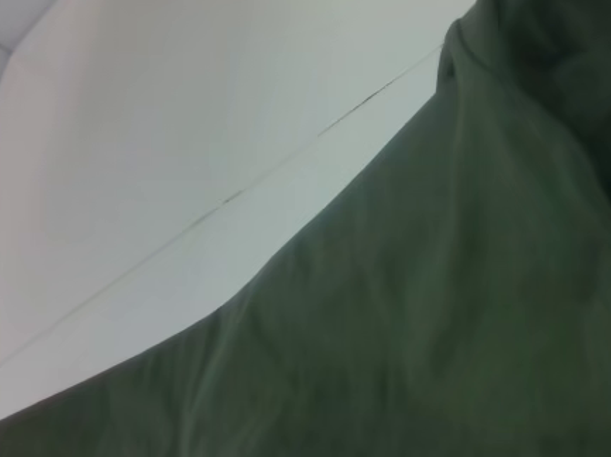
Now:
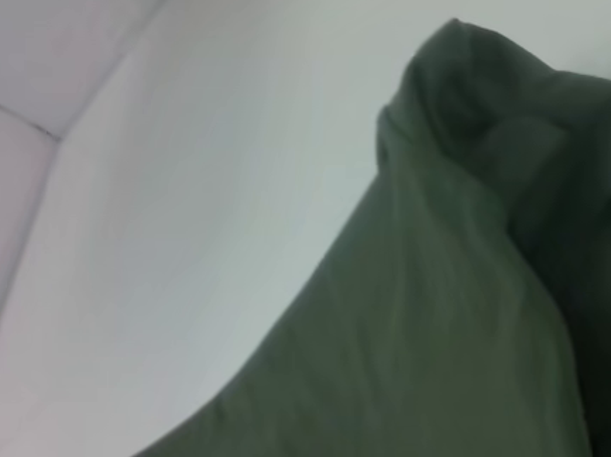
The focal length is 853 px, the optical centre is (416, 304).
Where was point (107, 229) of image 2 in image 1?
[64, 173]
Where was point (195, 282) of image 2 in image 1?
[177, 271]
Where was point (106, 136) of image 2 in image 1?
[62, 55]
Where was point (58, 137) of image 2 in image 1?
[9, 49]
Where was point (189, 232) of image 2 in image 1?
[169, 202]
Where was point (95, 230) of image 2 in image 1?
[48, 171]
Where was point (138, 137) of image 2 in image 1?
[102, 65]
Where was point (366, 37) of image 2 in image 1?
out of view
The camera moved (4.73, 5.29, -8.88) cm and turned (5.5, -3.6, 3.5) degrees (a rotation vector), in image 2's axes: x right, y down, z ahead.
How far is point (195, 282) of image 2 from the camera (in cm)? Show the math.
Same point in image 1: (177, 271)
Lens distortion: small
Without the rotation = (177, 271) rotated by (-5.5, 3.6, -3.5) degrees = (234, 366)
Shift in y = 366 - 282 = 84 px
Pixels from centre = 366 - 304 = 62 px
Depth = (focal length * move down - pixels from centre * move ahead) / shift = (853 * 5.29 - 62 * (-8.88)) / 84 = (4512.37 - (-550.56)) / 84 = 5062.93 / 84 = 60.3 cm
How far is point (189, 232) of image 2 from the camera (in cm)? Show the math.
Same point in image 1: (169, 202)
Lens distortion: small
Without the rotation = (169, 202) rotated by (-5.5, 3.6, -3.5) degrees = (224, 299)
Shift in y = 299 - 232 = 67 px
Pixels from centre = 299 - 304 = -5 px
Depth = (focal length * move down - pixels from centre * move ahead) / shift = (853 * 5.29 - (-5) * (-8.88)) / 67 = (4512.37 - 44.4) / 67 = 4467.97 / 67 = 66.7 cm
